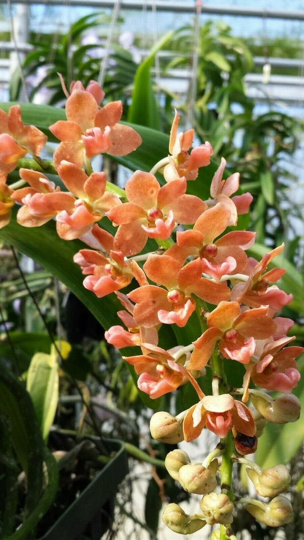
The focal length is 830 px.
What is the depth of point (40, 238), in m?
0.362
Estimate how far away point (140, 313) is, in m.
0.276
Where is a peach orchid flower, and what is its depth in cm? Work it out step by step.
Position in the image: (173, 291)
Opposite edges: (132, 301), (225, 283)
Span in pixels = √((225 - 132)² + (301 - 283)²) = 95 px
Actual span ≈ 3.1 cm
Depth = focal length × actual span / span in pixels = 830 × 3.1 / 95 = 27.1 cm
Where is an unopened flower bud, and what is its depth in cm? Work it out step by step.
Position in the image: (278, 408)
Opposite edges: (254, 405), (300, 410)
Span in pixels = √((300 - 254)² + (410 - 405)²) = 46 px
Actual span ≈ 1.6 cm
Depth = focal length × actual span / span in pixels = 830 × 1.6 / 46 = 28.9 cm
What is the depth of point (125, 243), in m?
0.283
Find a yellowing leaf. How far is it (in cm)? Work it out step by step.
Position in the image: (43, 389)
Opposite edges: (42, 352), (45, 439)
Span in pixels = √((45 - 42)² + (439 - 352)²) = 87 px
Actual span ≈ 4.6 cm
Depth = focal length × actual span / span in pixels = 830 × 4.6 / 87 = 43.9 cm
